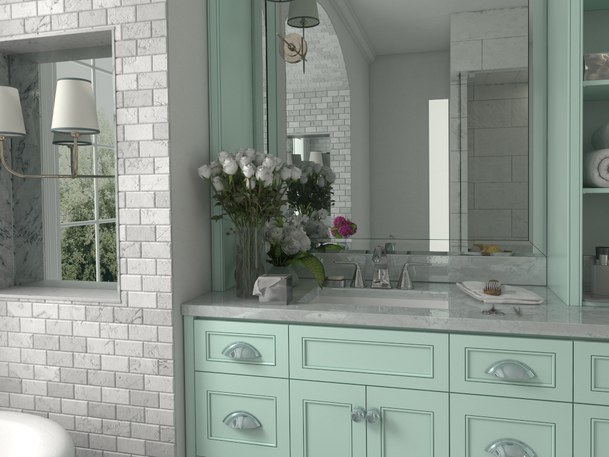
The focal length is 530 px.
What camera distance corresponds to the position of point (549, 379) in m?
1.81

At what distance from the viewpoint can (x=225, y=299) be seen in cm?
223

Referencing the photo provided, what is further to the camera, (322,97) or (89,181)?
(322,97)

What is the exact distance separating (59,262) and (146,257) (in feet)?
1.95

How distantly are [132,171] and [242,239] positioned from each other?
522mm

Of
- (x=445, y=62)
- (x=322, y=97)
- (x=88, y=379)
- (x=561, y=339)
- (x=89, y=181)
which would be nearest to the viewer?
(x=561, y=339)

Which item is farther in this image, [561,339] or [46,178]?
[46,178]

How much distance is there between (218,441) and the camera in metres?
2.13

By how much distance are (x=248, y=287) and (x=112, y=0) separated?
50.5 inches

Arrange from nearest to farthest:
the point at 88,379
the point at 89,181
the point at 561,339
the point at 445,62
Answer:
the point at 561,339 → the point at 88,379 → the point at 89,181 → the point at 445,62

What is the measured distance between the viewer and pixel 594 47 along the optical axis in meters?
2.38

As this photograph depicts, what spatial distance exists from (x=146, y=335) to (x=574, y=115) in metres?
1.88

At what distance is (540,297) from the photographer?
6.77ft

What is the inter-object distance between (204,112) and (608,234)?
1908 millimetres

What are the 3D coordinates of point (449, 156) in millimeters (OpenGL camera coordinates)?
(702, 240, -2554)

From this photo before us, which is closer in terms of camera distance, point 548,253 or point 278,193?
point 278,193

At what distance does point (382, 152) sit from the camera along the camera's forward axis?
8.65 ft

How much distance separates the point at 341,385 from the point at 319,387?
9cm

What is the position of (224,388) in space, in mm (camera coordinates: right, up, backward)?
(-321, -733, -2116)

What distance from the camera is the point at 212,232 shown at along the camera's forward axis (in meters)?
2.42

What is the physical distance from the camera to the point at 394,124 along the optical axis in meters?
2.62

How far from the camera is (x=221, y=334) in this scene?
2120 millimetres

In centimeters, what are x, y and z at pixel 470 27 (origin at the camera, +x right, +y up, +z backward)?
(79, 85, -251)
